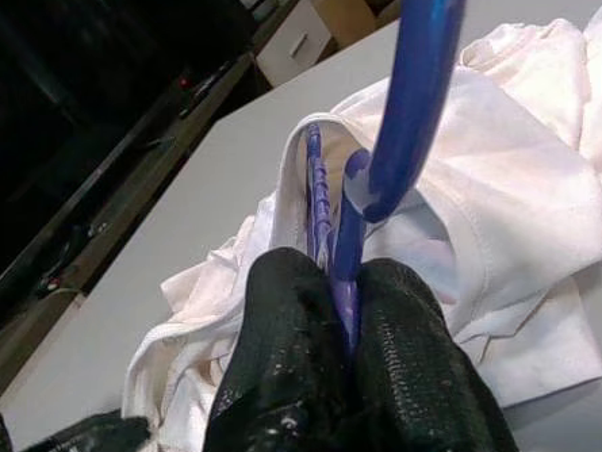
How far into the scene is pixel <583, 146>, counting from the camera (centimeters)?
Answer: 27.8 cm
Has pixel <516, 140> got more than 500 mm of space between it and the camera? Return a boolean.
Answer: false
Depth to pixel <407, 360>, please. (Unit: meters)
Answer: 0.065 m
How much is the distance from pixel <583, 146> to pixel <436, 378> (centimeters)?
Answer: 25.8 cm
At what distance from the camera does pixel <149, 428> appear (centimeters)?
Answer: 32.1 cm
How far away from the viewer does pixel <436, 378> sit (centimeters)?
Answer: 6.2 cm
